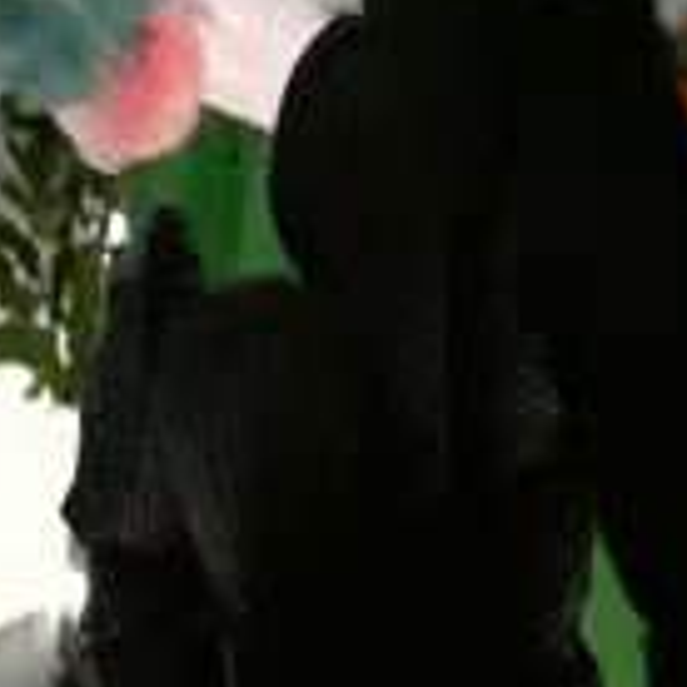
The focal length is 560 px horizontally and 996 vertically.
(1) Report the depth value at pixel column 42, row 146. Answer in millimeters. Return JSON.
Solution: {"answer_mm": 2750}
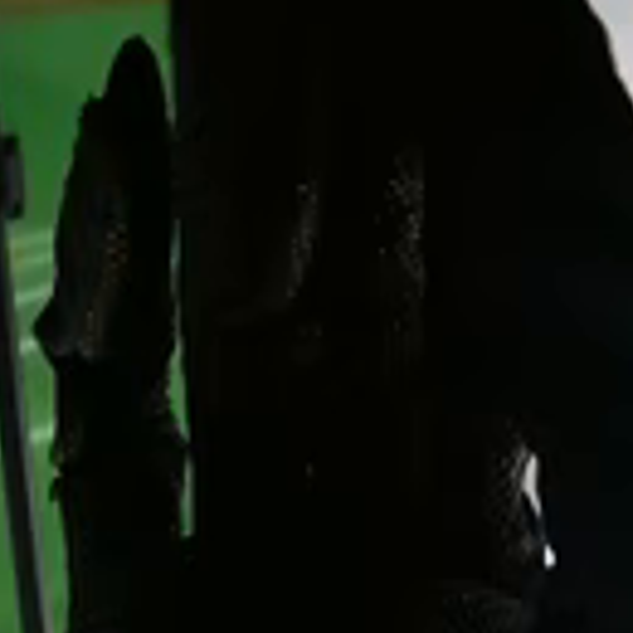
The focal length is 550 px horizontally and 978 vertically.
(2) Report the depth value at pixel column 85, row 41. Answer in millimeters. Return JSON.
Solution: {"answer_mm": 1118}
